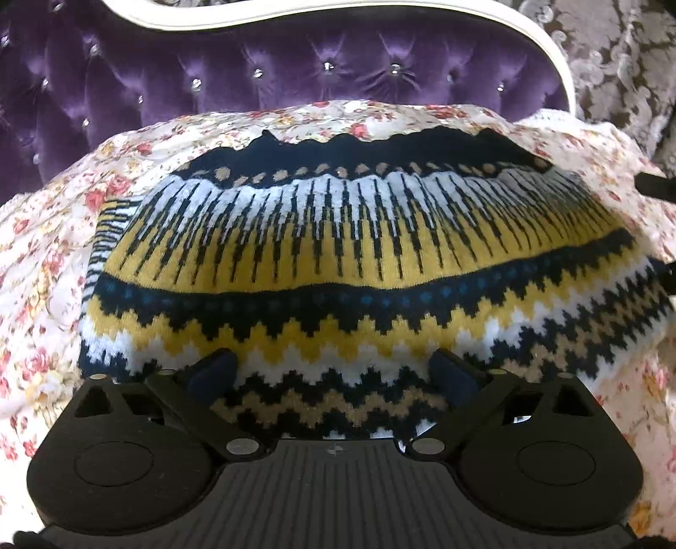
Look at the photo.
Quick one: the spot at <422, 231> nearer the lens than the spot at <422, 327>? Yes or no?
no
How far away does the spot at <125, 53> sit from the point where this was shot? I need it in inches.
Estimated at 11.1 inches.
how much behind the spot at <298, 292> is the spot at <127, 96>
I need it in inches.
About 7.0 inches.
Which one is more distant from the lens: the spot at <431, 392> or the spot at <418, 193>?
It would be the spot at <418, 193>.
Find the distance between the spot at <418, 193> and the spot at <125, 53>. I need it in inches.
approx 17.9 inches
